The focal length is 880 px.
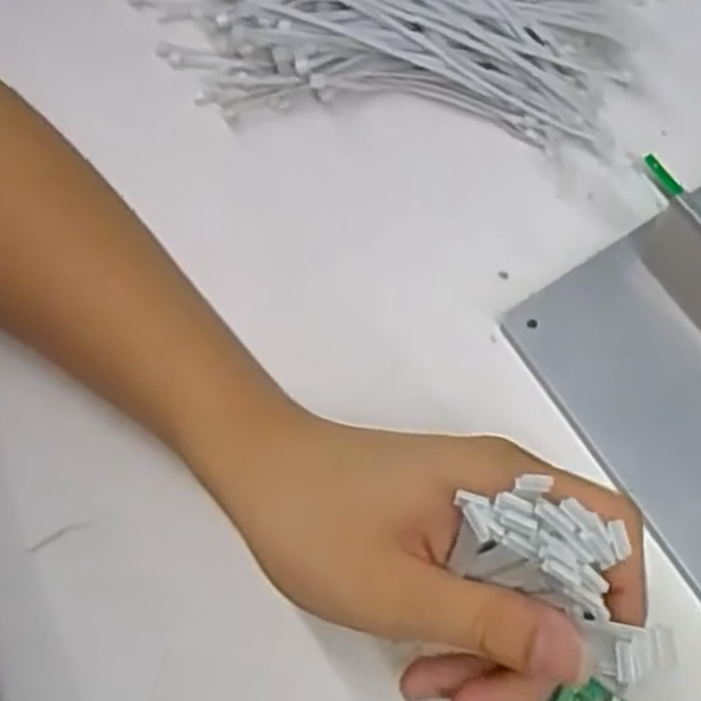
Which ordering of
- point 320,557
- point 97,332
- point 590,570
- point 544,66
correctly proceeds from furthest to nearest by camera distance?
1. point 544,66
2. point 97,332
3. point 320,557
4. point 590,570

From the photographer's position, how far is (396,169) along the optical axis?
1.293ft

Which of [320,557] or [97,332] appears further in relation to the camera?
[97,332]

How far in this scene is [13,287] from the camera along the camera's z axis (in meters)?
0.333

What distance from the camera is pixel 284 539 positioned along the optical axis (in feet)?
0.941

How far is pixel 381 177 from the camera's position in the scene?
1.295 feet

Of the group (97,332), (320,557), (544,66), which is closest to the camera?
(320,557)

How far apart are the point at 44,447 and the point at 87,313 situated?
0.218 ft

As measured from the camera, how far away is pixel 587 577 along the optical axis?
0.823 feet

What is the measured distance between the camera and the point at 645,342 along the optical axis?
0.336 m

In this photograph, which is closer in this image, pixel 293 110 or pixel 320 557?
pixel 320 557

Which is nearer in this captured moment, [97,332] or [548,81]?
[97,332]

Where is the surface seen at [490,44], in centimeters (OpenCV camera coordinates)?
(6.3, -13.9, 38.0)

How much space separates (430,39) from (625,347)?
0.537ft

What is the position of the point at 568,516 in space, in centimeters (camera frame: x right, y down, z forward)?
(6.1, 4.5, 24.6)

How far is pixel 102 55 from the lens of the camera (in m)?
0.422

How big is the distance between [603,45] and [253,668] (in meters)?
0.294

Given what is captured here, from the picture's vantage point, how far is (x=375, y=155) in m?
0.394

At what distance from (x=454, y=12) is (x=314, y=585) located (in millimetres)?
251

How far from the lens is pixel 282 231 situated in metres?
0.402

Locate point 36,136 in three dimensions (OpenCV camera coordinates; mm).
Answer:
(-119, -84, 351)

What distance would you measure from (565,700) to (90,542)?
174mm

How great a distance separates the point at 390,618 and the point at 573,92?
240 mm
